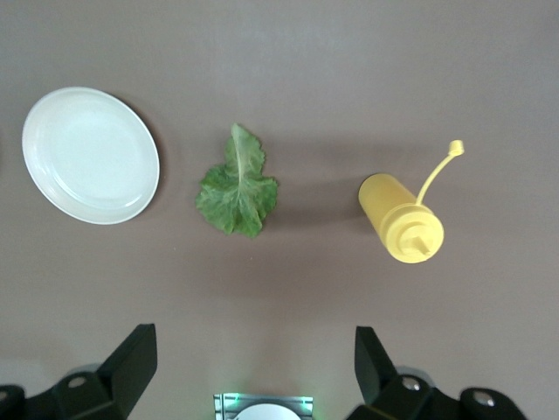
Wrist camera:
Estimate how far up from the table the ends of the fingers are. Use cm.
around 36.8 centimetres
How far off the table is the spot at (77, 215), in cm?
around 1.9 centimetres
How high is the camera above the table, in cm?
around 50.3 centimetres
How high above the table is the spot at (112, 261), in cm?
around 0.0 centimetres
